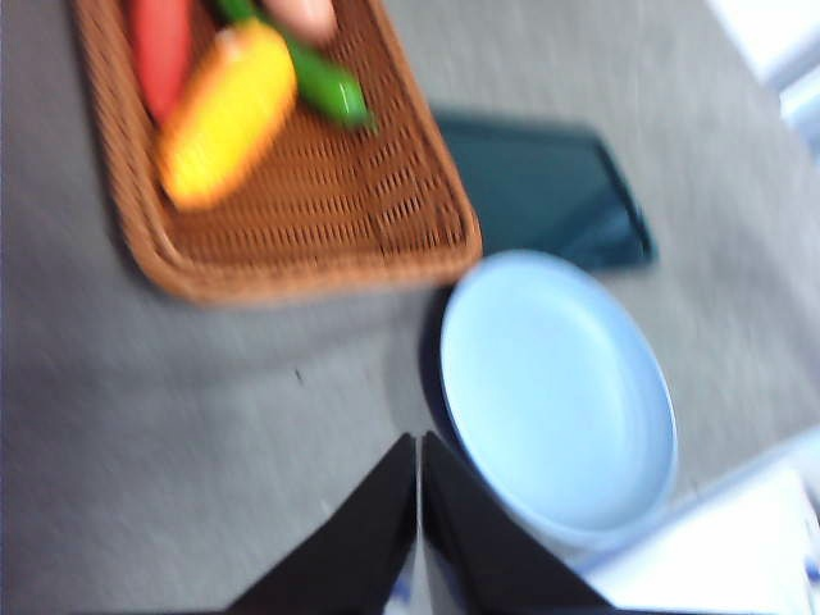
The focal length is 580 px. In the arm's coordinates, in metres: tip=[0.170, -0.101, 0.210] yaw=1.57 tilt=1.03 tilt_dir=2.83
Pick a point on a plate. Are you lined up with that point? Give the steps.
Plate: pixel (557, 391)
Spot straight below the gripper: (230, 586)
Error right in the image ≈ 0.207 m
Error up in the image ≈ 0.141 m
Image right, in the arm's axes = (cos(yaw), sin(yaw)) = (cos(1.57), sin(1.57)) = (0.001, 1.000)
Image up, in the arm's axes = (-sin(yaw), cos(yaw)) = (-1.000, 0.001)
Move = error right × image right + error up × image up = 0.207 × (0.001, 1.000) + 0.141 × (-1.000, 0.001) = (-0.141, 0.207) m
New position = tip + move = (0.170, -0.101) + (-0.141, 0.207) = (0.029, 0.106) m
Distance to move = √((-0.141)² + 0.207²) = 0.250 m
Lined up (within 0.02 m)? 0.250 ≥ 0.02, so no
